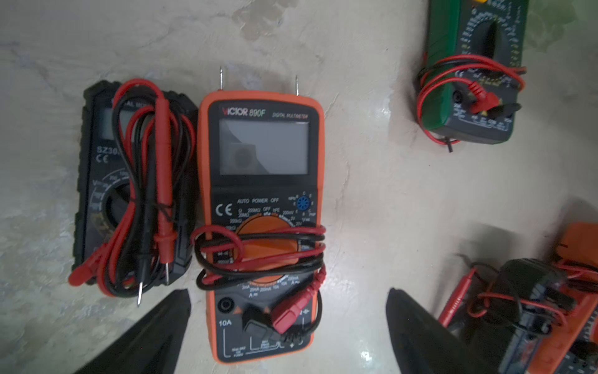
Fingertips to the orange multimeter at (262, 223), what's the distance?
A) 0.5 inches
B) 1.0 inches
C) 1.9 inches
C
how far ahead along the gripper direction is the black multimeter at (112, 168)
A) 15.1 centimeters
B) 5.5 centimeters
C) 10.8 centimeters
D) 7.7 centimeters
B
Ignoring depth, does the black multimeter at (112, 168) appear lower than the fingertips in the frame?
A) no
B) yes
A
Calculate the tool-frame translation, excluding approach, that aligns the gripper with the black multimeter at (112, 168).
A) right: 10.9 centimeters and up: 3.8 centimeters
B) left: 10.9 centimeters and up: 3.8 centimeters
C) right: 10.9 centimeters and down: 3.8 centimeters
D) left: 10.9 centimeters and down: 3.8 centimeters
B
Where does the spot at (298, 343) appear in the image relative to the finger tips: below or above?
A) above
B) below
B
